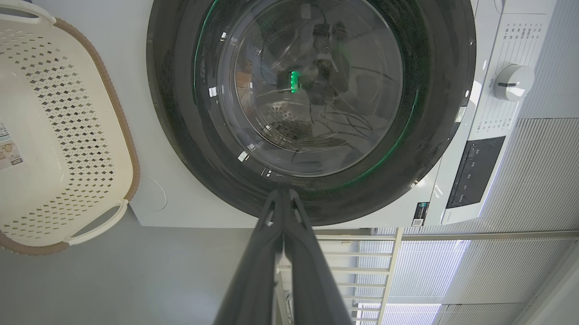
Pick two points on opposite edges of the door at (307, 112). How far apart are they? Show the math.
Actual span ≈ 44.0 cm
Edge pixels: (156, 112), (462, 112)
Apparent span = 462 − 156 = 306 px
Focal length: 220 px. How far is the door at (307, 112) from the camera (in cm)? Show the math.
Distance from the camera = focal length × actual span / apparent span = 220 × 44.0 / 306 = 31.6 cm
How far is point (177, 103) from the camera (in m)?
0.325
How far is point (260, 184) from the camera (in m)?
0.386
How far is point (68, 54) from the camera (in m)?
0.306
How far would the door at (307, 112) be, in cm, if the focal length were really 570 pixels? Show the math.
Distance from the camera = focal length × actual span / apparent span = 570 × 44.0 / 306 = 82.0 cm
